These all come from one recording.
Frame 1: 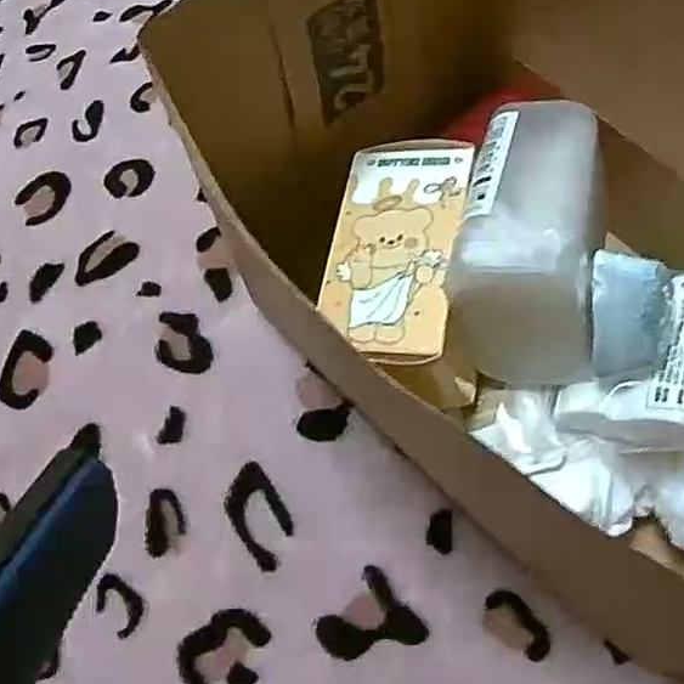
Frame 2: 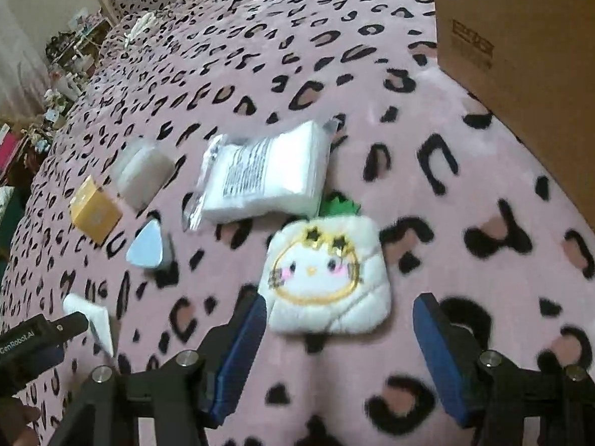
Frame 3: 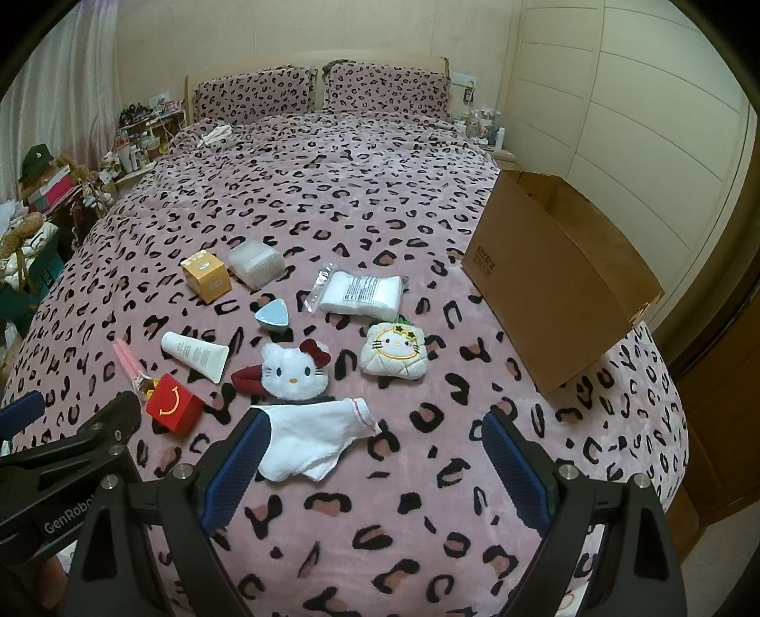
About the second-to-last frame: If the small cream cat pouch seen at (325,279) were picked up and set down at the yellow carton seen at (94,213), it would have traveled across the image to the left.
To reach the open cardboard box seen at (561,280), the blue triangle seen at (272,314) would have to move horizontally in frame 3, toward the right.
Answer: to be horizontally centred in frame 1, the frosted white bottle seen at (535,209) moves left.
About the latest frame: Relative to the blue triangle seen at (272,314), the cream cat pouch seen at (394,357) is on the right in the image.
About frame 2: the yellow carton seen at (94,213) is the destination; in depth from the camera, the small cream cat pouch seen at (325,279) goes farther
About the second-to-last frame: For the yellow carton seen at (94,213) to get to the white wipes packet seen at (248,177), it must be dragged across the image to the right.
